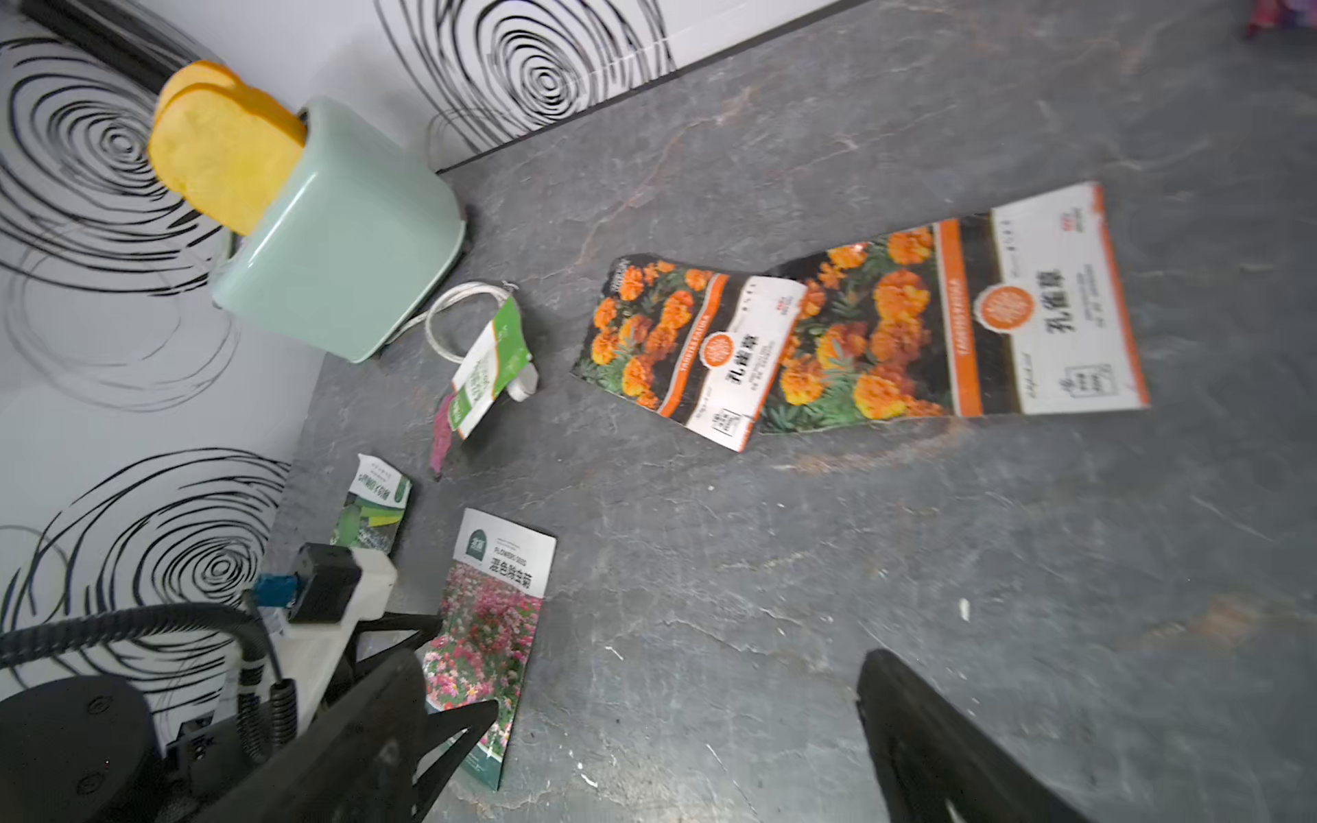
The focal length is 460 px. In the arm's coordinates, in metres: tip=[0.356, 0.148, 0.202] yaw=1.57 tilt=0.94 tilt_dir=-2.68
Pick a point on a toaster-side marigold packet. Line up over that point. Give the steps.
Toaster-side marigold packet: at (671, 343)
Going straight down, the gripper lands at: (831, 622)
Error right in the image ≈ -0.090 m
Error up in the image ≈ 0.176 m
Image right, in the arm's axes = (cos(yaw), sin(yaw)) = (cos(1.57), sin(1.57)) = (0.001, 1.000)
Image up, in the arm's axes = (-sin(yaw), cos(yaw)) = (-1.000, 0.001)
Move = error right × image right + error up × image up = -0.090 × (0.001, 1.000) + 0.176 × (-1.000, 0.001) = (-0.176, -0.090) m
Goal = tip + move = (0.356, 0.148) + (-0.176, -0.090) = (0.180, 0.058) m
Length of the move = √((-0.176)² + (-0.090)²) = 0.198 m
Lined up already (within 0.02 m)? 0.198 ≥ 0.02, so no
